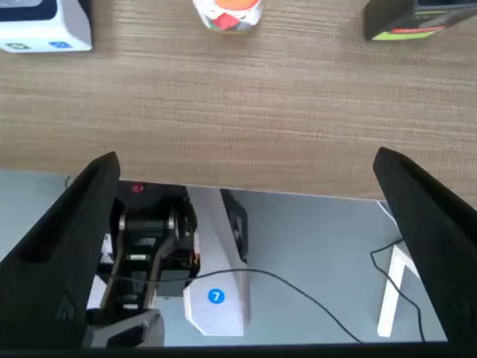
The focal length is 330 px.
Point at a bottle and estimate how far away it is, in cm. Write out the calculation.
Position in the image: (226, 21)
Opposite edges: (201, 16), (260, 16)
Span in the image = 260 − 201 = 59 px
Physical span ≈ 5.5 cm
Distance = focal length × physical span / span in the image = 330 × 5.5 / 59 = 30.8 cm
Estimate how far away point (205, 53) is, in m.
0.34
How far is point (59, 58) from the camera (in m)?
0.35
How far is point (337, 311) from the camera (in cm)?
116.7
